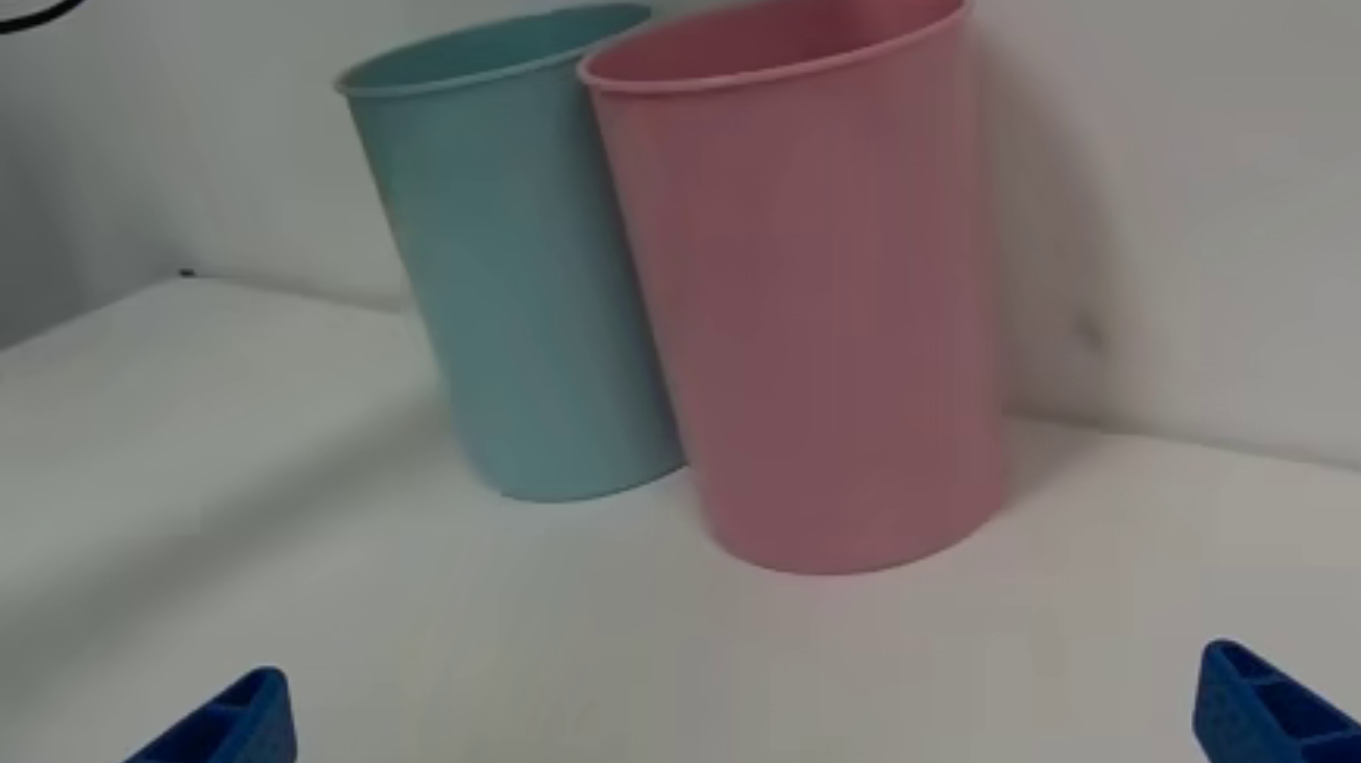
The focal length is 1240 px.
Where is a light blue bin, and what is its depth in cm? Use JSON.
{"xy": [492, 179], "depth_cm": 54.4}
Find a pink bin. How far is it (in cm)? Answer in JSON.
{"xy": [805, 226], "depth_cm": 45.2}
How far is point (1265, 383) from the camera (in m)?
0.547
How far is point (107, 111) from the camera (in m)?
1.114
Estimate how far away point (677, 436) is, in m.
0.633
